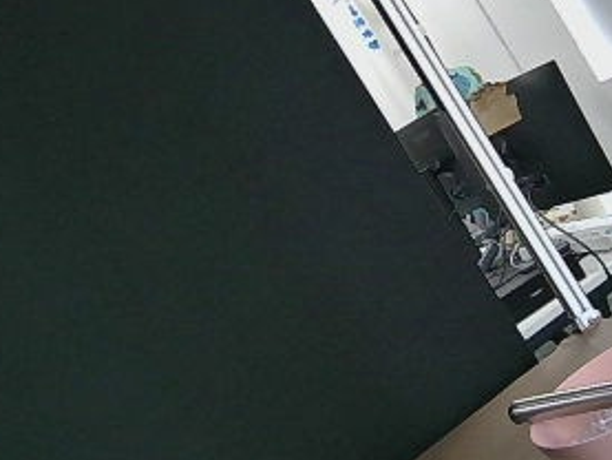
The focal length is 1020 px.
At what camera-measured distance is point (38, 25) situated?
53.05 inches

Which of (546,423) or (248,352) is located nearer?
(546,423)

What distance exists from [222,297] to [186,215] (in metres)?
0.117

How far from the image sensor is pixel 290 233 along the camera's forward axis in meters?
1.402

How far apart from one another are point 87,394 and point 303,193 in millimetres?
379

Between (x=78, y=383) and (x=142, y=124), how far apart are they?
1.112 ft

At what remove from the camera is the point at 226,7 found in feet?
4.611

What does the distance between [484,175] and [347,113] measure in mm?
215

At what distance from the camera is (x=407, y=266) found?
4.711 ft

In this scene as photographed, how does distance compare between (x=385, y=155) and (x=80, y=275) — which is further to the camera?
(x=385, y=155)

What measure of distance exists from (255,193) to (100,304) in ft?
0.800

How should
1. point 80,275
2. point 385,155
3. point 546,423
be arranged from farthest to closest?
point 385,155
point 80,275
point 546,423

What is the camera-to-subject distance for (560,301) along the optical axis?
145.8 centimetres

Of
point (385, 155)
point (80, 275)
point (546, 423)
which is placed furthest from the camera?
point (385, 155)

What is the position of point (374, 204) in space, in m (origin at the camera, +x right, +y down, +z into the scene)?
(0.096, -0.036, 1.432)

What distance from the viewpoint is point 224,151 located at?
139.0 cm

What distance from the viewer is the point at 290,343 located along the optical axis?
139.1 cm

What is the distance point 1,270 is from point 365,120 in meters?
0.515

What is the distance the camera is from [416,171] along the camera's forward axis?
1.451 metres

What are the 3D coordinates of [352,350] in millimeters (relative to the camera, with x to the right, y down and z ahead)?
(64, 165, 1408)

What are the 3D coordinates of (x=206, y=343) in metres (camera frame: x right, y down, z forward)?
(-0.128, 0.148, 1.368)

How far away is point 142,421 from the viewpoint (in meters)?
1.345

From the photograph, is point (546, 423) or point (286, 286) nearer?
point (546, 423)
